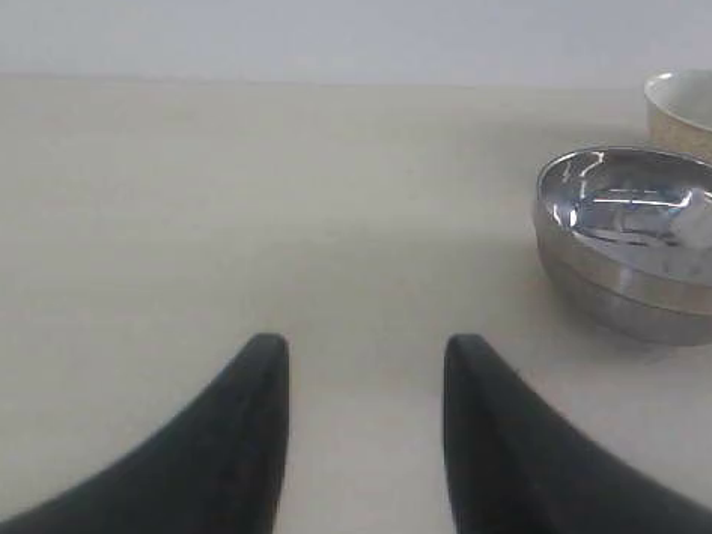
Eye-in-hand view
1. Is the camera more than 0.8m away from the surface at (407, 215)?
no
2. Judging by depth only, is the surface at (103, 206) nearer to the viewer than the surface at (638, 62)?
yes
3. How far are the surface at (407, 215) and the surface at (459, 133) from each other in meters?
0.143
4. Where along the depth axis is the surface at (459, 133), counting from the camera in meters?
0.612
